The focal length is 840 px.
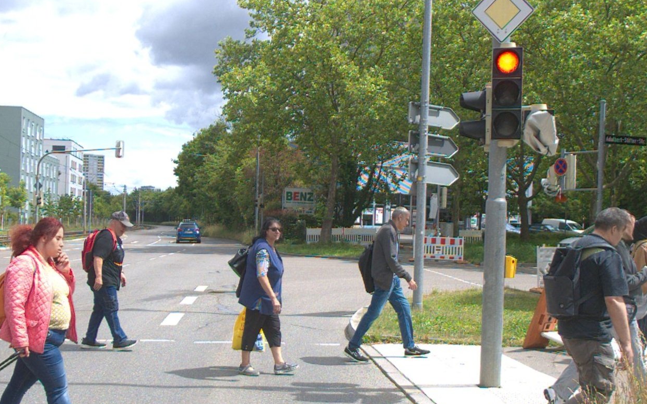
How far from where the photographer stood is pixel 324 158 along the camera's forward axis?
170 ft

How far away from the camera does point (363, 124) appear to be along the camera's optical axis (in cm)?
4475

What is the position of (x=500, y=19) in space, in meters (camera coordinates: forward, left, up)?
(8.02, -1.63, 1.62)

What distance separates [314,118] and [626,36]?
18763 millimetres

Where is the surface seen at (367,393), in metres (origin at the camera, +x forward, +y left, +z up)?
(7.89, -0.41, -1.71)

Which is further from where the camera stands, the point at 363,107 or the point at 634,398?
the point at 363,107

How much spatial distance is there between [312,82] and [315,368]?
34151 mm

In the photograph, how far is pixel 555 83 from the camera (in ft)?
115

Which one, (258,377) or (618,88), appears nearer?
(258,377)

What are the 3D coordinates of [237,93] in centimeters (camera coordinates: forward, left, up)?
(4521, 459, 558)

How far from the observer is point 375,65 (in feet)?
146

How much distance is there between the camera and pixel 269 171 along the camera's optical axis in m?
58.6

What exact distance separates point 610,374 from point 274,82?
39.8 m

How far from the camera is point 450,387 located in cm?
803

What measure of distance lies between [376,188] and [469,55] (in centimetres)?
1735

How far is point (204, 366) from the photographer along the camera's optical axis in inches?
359

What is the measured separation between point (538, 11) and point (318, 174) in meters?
43.0

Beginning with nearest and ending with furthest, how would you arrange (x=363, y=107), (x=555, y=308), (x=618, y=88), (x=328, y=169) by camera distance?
(x=555, y=308) → (x=618, y=88) → (x=363, y=107) → (x=328, y=169)

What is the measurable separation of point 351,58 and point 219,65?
8.07 m

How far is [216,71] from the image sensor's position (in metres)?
44.3

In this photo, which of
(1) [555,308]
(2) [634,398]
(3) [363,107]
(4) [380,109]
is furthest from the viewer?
(4) [380,109]

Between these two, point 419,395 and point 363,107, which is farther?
point 363,107

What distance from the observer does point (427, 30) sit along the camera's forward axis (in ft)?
46.8
